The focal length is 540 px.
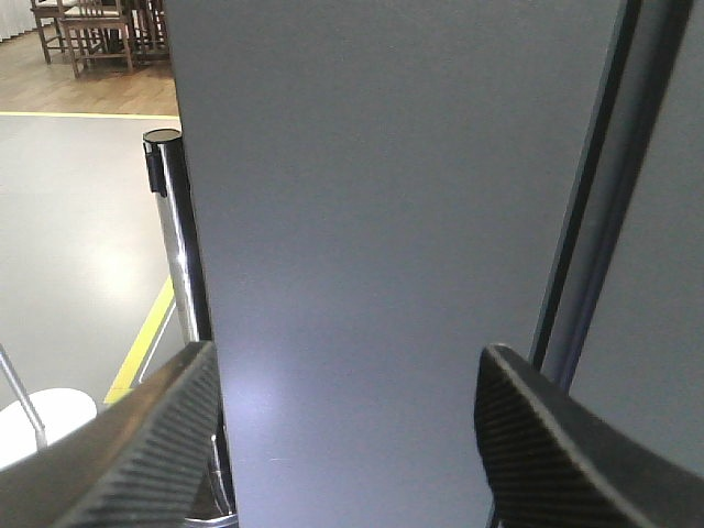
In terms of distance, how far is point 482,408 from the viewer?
0.12m

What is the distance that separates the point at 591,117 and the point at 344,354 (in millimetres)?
358

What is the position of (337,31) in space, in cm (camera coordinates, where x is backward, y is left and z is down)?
(-44.4, 1.1, -17.4)

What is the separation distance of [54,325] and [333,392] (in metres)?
1.53

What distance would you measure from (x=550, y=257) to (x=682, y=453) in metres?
0.37

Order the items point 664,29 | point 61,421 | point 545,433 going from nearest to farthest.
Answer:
point 545,433, point 664,29, point 61,421

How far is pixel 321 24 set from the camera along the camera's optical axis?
44.1 cm

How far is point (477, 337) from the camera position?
616mm

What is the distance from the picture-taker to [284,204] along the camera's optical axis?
52.8cm

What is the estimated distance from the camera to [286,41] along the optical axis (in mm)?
448

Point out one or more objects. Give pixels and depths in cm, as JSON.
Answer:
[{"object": "door", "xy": [386, 220], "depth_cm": 53.8}]

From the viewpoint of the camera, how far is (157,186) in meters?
0.92

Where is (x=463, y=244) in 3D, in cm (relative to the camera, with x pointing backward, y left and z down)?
(-55.2, -11.5, -0.1)

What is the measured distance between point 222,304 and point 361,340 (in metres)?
0.16

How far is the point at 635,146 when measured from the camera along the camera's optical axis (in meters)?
0.51

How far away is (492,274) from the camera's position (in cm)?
57.1

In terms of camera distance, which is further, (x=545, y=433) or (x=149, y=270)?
(x=149, y=270)

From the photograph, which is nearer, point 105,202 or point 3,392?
point 3,392
